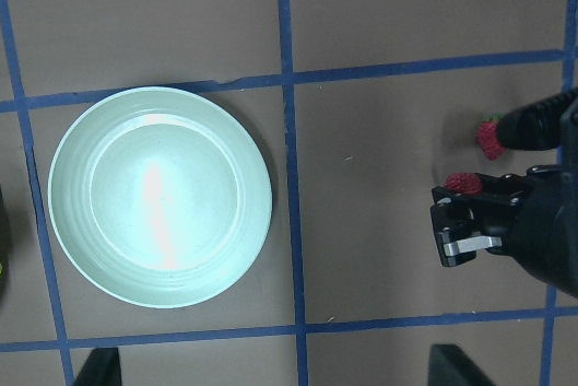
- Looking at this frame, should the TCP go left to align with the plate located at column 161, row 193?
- yes
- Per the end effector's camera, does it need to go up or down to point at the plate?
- up
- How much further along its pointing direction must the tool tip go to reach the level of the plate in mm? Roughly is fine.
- 311 millimetres
